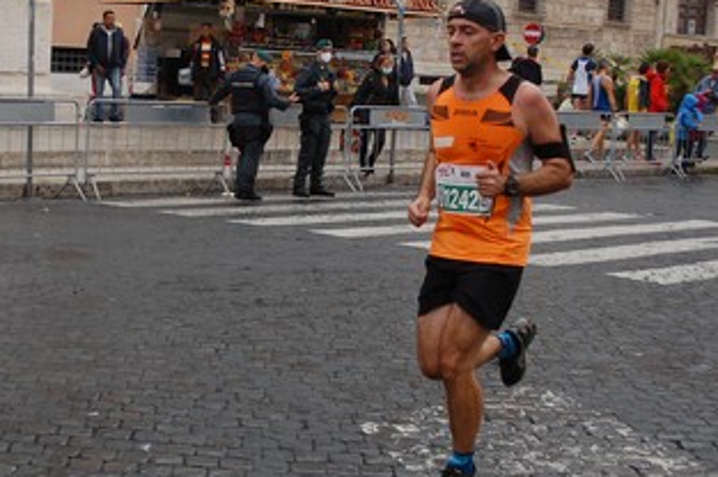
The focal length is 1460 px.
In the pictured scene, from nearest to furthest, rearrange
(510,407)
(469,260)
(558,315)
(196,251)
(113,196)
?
(469,260) → (510,407) → (558,315) → (196,251) → (113,196)

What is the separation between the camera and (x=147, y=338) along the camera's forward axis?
27.0 feet

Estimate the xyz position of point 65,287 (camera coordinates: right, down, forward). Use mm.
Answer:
(-1983, 336, 9752)

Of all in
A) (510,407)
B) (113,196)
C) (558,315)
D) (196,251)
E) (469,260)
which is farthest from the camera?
(113,196)

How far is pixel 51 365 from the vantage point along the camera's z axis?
739 centimetres

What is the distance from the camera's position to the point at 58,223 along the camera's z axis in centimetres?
1343

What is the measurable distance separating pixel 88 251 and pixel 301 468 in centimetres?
608

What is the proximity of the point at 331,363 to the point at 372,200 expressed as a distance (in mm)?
9356

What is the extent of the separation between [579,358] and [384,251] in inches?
166

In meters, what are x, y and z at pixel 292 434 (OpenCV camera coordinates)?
(-0.29, 0.85, 6.38)

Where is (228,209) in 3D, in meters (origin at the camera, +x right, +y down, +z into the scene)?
(-1.39, -0.30, 15.46)

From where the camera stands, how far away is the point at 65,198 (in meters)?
15.8

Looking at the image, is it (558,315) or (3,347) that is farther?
(558,315)

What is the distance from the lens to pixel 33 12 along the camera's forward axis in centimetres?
1743

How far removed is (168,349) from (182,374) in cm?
61

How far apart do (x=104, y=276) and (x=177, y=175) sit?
697 cm

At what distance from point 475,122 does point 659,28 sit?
4222 centimetres

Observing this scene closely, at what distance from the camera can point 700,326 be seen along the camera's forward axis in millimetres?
9575

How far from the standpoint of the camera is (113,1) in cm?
2735

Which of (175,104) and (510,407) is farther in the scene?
(175,104)

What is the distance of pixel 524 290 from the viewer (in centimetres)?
1069

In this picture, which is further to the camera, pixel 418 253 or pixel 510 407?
pixel 418 253

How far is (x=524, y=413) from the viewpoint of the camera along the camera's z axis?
23.1 ft
